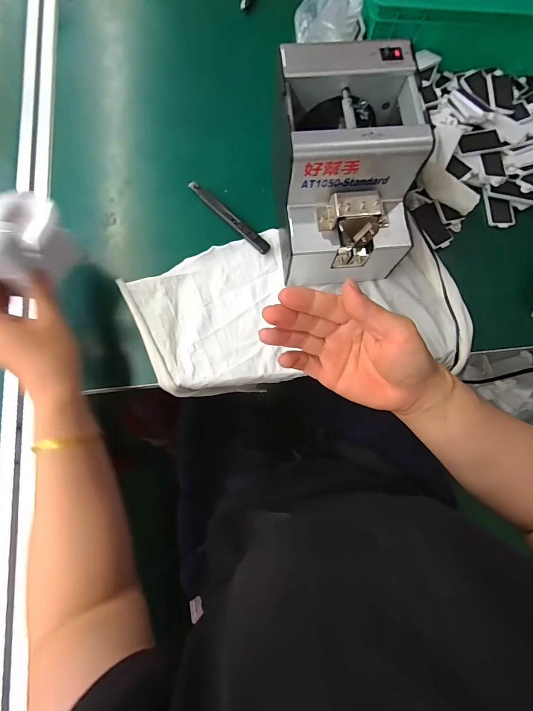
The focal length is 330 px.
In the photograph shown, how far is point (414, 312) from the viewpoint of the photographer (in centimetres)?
39.4

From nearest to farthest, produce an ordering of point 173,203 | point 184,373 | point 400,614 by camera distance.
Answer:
1. point 400,614
2. point 184,373
3. point 173,203

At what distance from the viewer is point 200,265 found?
405 millimetres

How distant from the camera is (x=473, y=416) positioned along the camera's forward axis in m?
0.282

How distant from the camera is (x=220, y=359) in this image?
0.384 metres

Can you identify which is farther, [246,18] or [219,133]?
[219,133]

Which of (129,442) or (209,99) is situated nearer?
(209,99)

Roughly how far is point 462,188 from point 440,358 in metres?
0.208

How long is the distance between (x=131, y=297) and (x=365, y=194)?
0.924ft

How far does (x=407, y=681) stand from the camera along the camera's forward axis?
0.550 ft

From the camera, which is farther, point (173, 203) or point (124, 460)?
point (124, 460)

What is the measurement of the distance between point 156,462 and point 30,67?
2.890 feet

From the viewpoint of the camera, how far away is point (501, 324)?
0.421m

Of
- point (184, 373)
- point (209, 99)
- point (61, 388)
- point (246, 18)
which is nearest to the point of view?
point (61, 388)

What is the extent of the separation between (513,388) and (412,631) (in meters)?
0.739

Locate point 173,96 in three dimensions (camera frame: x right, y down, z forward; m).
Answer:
(-0.164, -0.458, 0.579)

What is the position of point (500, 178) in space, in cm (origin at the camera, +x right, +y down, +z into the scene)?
(29.6, -22.3, 41.4)

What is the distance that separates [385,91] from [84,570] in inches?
20.66

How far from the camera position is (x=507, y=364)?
2.637 ft

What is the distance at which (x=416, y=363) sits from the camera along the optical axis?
25.0 centimetres

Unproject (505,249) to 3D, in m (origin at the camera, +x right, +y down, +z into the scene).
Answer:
(0.300, -0.133, 0.411)

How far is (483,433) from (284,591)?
8.14 inches

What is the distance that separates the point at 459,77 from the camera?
0.460 m
